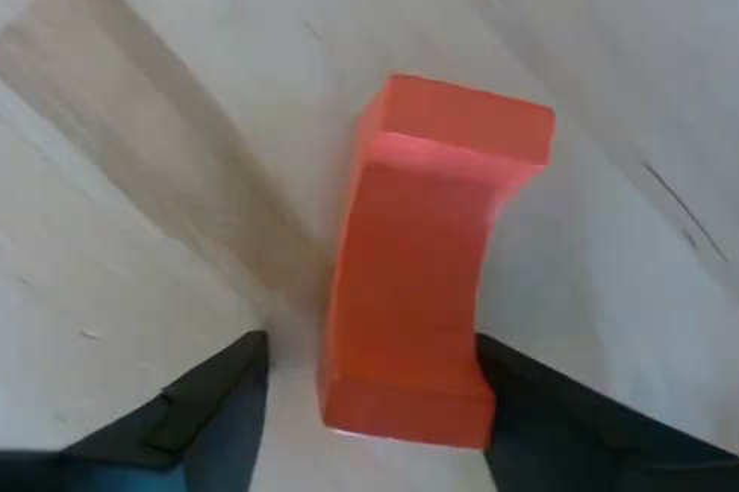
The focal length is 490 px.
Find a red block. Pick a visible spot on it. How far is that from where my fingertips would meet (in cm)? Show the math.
Where the fingertips would meet: at (374, 358), depth ~ 11.0 cm
Red block: at (424, 268), depth ~ 9.6 cm
Ahead = object depth - fingertip depth = 9.6 - 11.0 = -1.4 cm
Right of the fingertips ~ 0.8 cm
Down from the fingertips ~ -2.0 cm
Distance = sqrt(ahead**2 + right**2 + down**2) = sqrt((-1.4)**2 + 0.8**2 + (-2.0)**2) = 2.6 cm
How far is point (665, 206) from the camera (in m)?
0.118
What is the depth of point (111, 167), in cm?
10.4
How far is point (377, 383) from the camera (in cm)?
8.6
